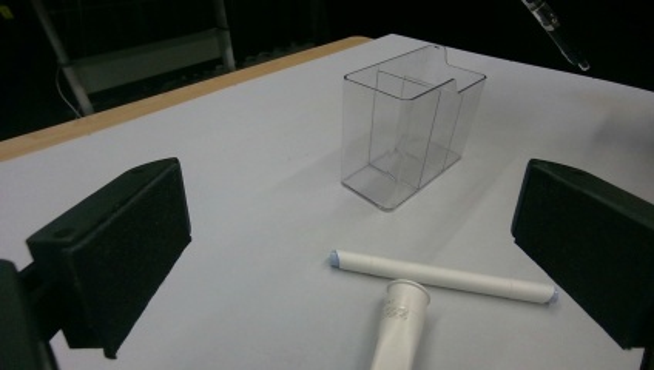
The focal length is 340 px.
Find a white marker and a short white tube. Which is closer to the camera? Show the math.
White marker: pixel (475, 282), depth: about 22.0 cm
Short white tube: pixel (407, 296), depth: about 19.4 cm
Compare the depths: 19.4 < 22.0
Answer: short white tube
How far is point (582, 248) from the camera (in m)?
0.07
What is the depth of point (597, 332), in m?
0.20
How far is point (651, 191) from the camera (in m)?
0.30
